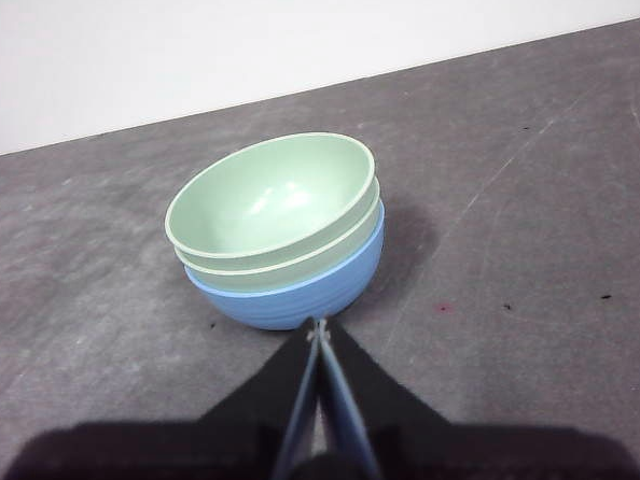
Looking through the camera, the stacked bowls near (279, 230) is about 40.4 cm away.
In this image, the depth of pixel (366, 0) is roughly 67.0 cm.
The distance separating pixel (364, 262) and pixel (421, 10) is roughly 51.8 cm.
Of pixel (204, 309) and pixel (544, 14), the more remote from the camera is pixel (544, 14).
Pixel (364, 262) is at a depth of 28.6 cm.
